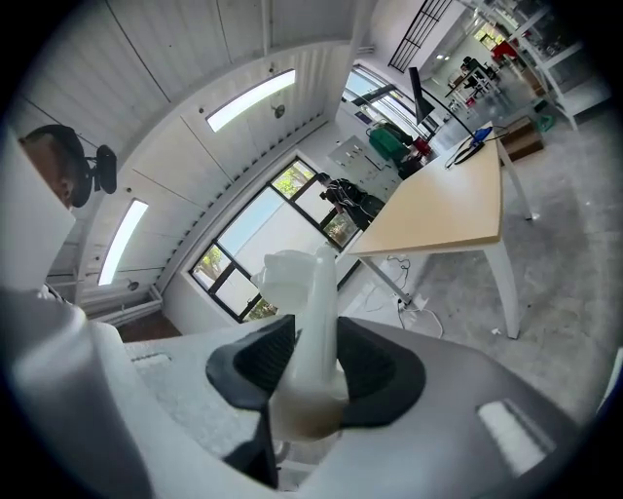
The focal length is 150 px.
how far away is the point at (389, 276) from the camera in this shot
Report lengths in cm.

169 centimeters

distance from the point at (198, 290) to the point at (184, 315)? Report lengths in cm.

63 centimeters

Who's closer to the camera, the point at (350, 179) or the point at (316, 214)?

The point at (350, 179)

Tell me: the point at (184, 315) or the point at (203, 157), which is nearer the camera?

The point at (203, 157)

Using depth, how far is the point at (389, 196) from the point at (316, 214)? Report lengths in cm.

146 centimeters

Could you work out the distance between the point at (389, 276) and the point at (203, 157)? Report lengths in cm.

284 centimeters

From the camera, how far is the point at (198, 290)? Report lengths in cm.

233 centimeters

